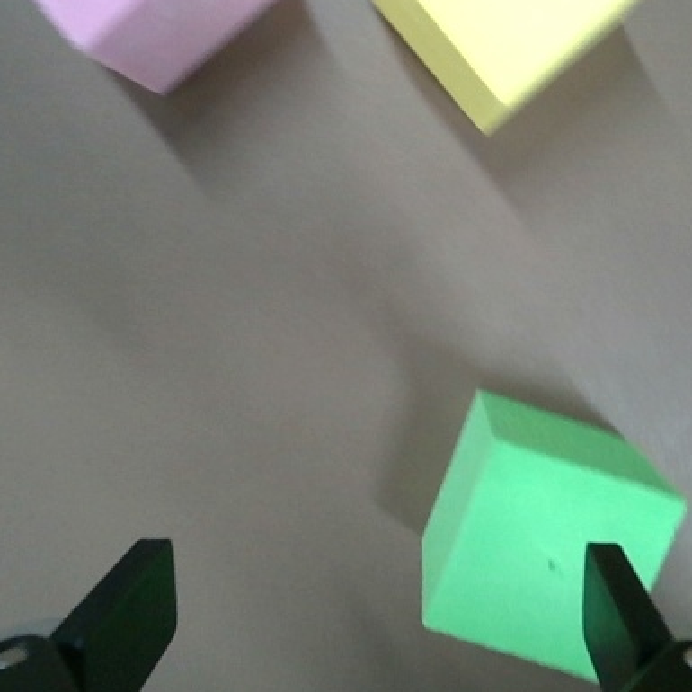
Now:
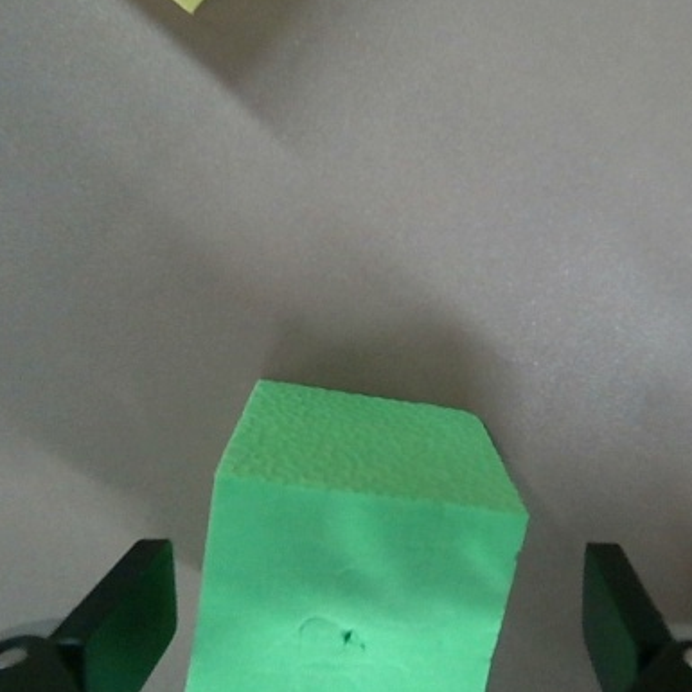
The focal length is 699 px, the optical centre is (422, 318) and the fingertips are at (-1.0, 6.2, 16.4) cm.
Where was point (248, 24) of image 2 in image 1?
[521, 147]
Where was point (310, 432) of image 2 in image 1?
[529, 424]
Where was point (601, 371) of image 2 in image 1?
out of view
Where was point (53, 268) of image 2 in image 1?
[357, 290]
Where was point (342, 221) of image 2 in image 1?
[555, 293]
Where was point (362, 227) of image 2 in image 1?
[568, 298]
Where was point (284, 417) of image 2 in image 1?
[508, 413]
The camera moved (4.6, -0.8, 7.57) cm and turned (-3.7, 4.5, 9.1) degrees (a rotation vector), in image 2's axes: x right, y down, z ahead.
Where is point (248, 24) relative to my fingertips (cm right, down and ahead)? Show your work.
In image 1: (521, 147)
Lens distortion: small
Without the rotation = (521, 147) rotated by (3.7, -4.5, -9.1) degrees = (435, 90)
Disparity in x = 435 - 248 = 187 px
Pixels from centre = 435 - 422 = 13 px
Depth = (focal length * move right - pixels from centre * move ahead) / disparity = (699 * 4.6 - 13 * 7.57) / 187 = (3215.4 - 98.41) / 187 = 3116.99 / 187 = 16.7 cm
Right of the camera = (x - centre x) * depth / focal length = (248 - 422) * 16.7 / 699 = -4.2 cm
Down from the camera = (y - centre y) * depth / focal length = (24 - 318) * 16.7 / 699 = -7.0 cm
Offset = (right, down, depth) - fingertips = (-4.2, -7.0, 16.7) - (-1.0, 6.2, 16.4) = (-3.2, -13.2, 0.3) cm
If I closed now, would that point be between the fingertips? no
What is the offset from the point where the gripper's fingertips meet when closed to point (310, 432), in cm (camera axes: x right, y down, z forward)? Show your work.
In image 1: (529, 424)
Lens distortion: small
Without the rotation = (529, 424) rotated by (3.7, -4.5, -9.1) degrees = (485, 364)
Disparity in x = 485 - 310 = 175 px
Pixels from centre = 485 - 422 = 63 px
Depth = (focal length * move right - pixels from centre * move ahead) / disparity = (699 * 4.6 - 63 * 7.57) / 175 = (3215.4 - 476.91) / 175 = 2738.49 / 175 = 15.6 cm
Right of the camera = (x - centre x) * depth / focal length = (310 - 422) * 15.6 / 699 = -2.5 cm
Down from the camera = (y - centre y) * depth / focal length = (432 - 318) * 15.6 / 699 = 2.5 cm
Offset = (right, down, depth) - fingertips = (-2.5, 2.5, 15.6) - (-1.0, 6.2, 16.4) = (-1.5, -3.7, -0.8) cm
If I closed now, would that point be between the fingertips? no
